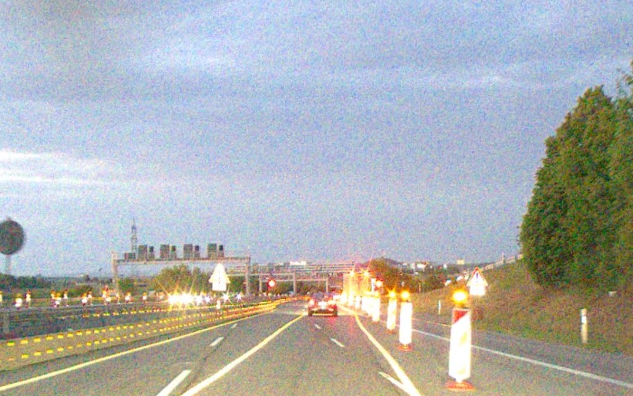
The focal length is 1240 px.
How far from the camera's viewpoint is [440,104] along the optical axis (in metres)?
20.2

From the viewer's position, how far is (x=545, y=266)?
6281cm

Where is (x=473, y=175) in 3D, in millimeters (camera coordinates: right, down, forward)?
(2564, -342, 20318)

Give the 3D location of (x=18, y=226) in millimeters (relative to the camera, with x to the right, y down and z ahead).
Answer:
(-6732, 621, 28199)

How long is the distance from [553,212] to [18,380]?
45.5 m

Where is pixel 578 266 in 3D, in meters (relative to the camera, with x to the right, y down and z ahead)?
(11.84, 2.94, 56.09)

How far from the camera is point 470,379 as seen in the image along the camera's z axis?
21.8 m

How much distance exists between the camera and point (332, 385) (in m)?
20.2

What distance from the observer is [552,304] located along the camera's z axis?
6139cm

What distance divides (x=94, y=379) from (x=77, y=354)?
303 inches

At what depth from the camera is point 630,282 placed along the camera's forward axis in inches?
2050

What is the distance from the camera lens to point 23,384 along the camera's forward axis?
20.1 metres

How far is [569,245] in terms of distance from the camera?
2298 inches

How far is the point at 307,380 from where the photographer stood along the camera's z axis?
21.1 meters

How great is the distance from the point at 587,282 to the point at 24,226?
110ft
